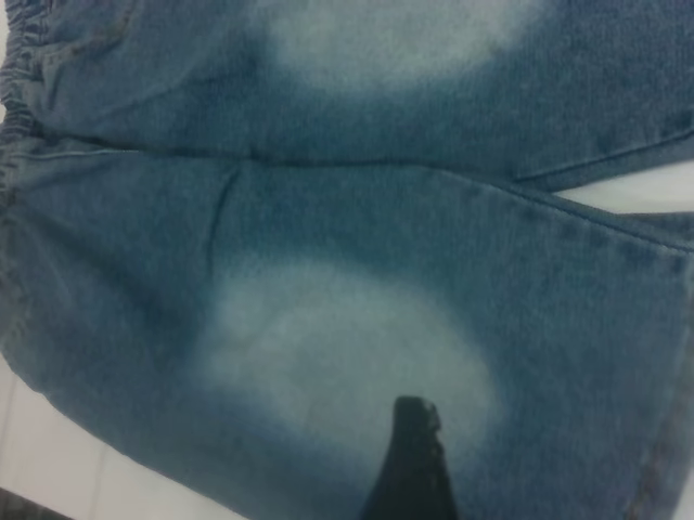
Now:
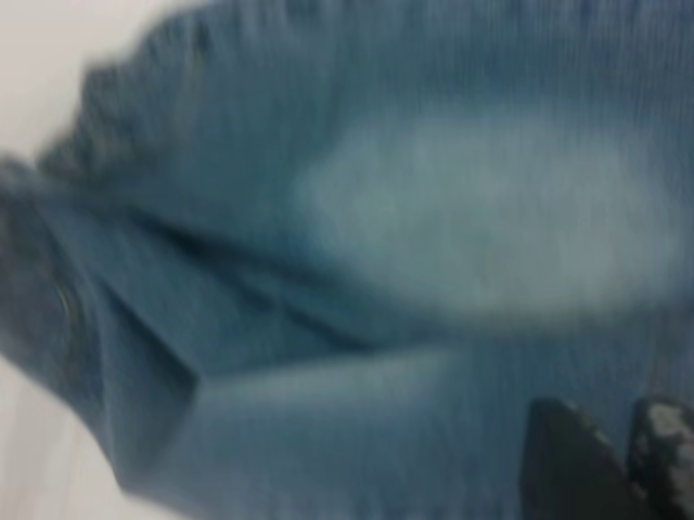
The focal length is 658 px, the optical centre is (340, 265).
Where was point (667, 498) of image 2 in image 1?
on the gripper
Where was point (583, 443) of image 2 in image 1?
on the gripper
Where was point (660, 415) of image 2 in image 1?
on the gripper
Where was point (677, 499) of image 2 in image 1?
on the gripper
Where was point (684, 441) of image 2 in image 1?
on the gripper
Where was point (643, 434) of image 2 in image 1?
on the gripper
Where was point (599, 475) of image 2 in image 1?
on the gripper
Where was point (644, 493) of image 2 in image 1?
on the gripper
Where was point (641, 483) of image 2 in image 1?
on the gripper
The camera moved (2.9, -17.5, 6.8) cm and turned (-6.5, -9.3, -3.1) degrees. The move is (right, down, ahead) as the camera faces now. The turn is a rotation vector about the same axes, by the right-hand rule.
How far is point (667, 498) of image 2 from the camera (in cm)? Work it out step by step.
In image 1: it moves with the camera, so can't triangulate
Depth ≈ 11.3 cm
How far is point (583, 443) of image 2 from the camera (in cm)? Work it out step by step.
In image 1: it moves with the camera, so can't triangulate
Depth ≈ 10.4 cm
